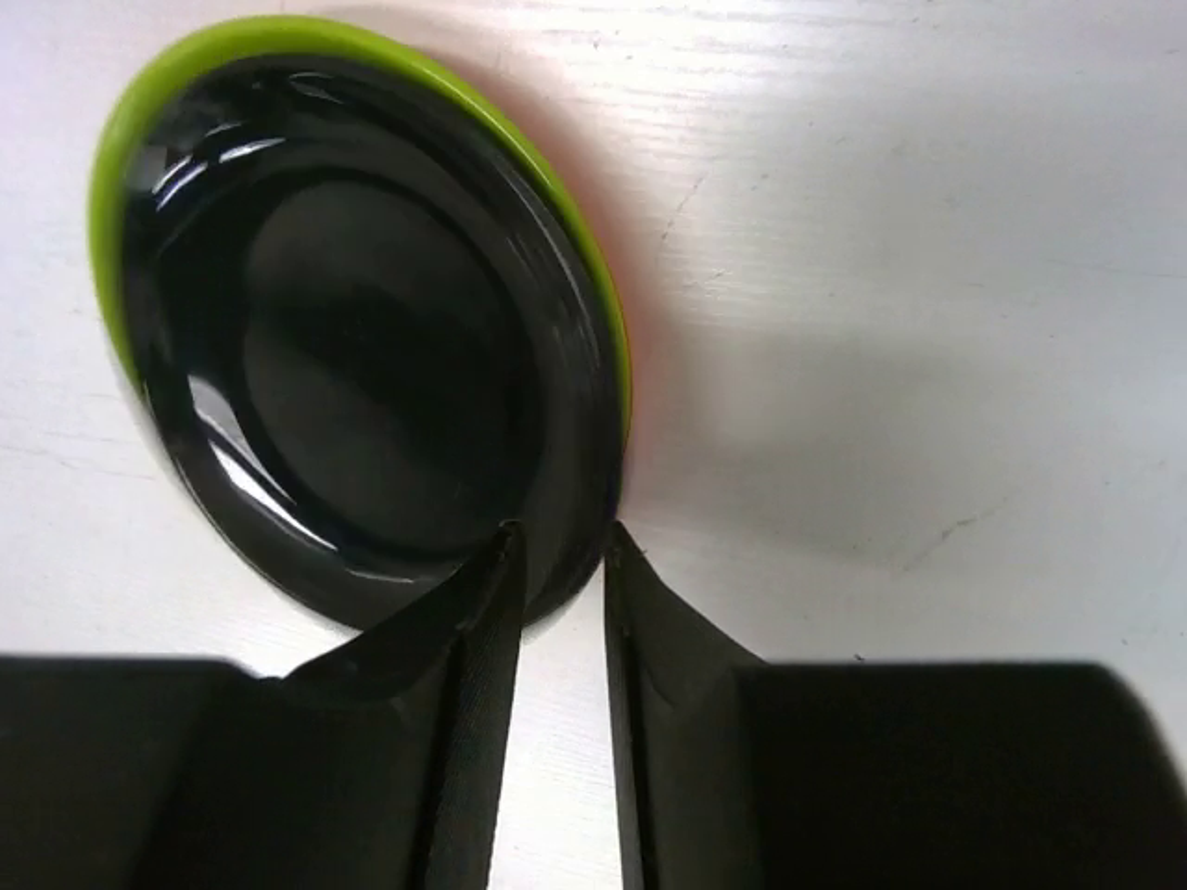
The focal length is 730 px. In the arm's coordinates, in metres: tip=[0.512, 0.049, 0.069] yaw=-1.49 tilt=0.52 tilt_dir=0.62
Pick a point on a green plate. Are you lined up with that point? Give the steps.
Green plate: pixel (279, 36)
Going straight down, the gripper lands at: (607, 467)
Offset right in the image ≈ -0.074 m
Offset up in the image ≈ 0.094 m
Image right, in the arm's axes = (cos(yaw), sin(yaw)) = (cos(-1.49), sin(-1.49)) = (0.081, -0.997)
Image up, in the arm's axes = (-sin(yaw), cos(yaw)) = (0.997, 0.081)
Move = offset right × image right + offset up × image up = -0.074 × (0.081, -0.997) + 0.094 × (0.997, 0.081) = (0.088, 0.081) m
Target = tip + move = (0.512, 0.049) + (0.088, 0.081) = (0.600, 0.130) m
Distance to move = √(0.088² + 0.081²) = 0.120 m
Lined up (within 0.02 m)? 0.120 ≥ 0.02, so no
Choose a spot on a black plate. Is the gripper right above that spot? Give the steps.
Black plate: pixel (373, 373)
Going straight down, the gripper lands at: (607, 467)
Offset right in the image ≈ -0.065 m
Offset up in the image ≈ 0.016 m
Image right, in the arm's axes = (cos(yaw), sin(yaw)) = (cos(-1.49), sin(-1.49)) = (0.081, -0.997)
Image up, in the arm's axes = (-sin(yaw), cos(yaw)) = (0.997, 0.081)
Move = offset right × image right + offset up × image up = -0.065 × (0.081, -0.997) + 0.016 × (0.997, 0.081) = (0.011, 0.066) m
Target = tip + move = (0.512, 0.049) + (0.011, 0.066) = (0.523, 0.115) m
Distance to move = √(0.011² + 0.066²) = 0.067 m
Lined up (within 0.02 m)? 0.067 ≥ 0.02, so no
